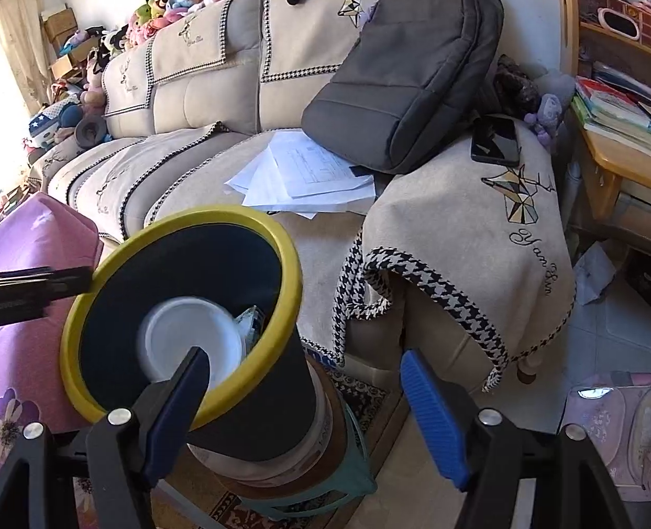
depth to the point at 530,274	30.0 centimeters
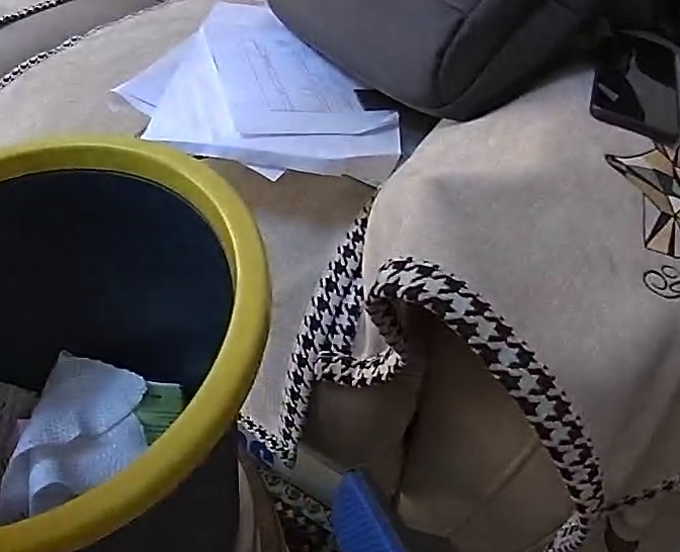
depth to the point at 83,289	35.7 centimeters
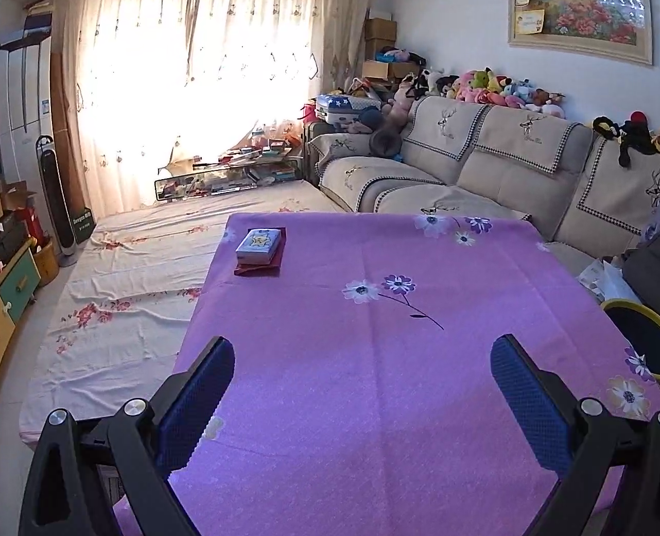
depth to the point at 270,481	21.2 centimeters
